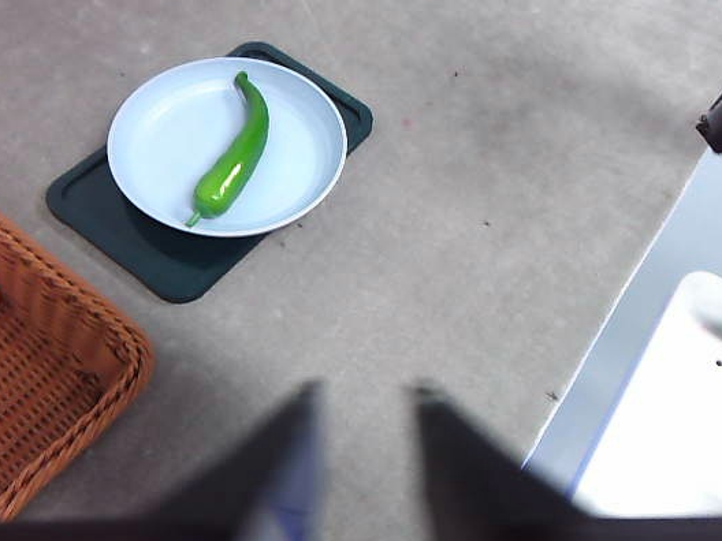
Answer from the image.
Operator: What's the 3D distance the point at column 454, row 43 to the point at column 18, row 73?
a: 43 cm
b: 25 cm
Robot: a
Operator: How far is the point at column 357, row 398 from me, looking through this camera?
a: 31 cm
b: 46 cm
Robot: b
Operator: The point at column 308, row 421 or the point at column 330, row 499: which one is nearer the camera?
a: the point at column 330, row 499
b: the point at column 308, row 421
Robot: b
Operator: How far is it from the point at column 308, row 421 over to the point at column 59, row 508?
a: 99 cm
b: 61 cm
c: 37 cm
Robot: c
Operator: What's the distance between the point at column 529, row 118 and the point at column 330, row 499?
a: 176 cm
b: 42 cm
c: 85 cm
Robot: b
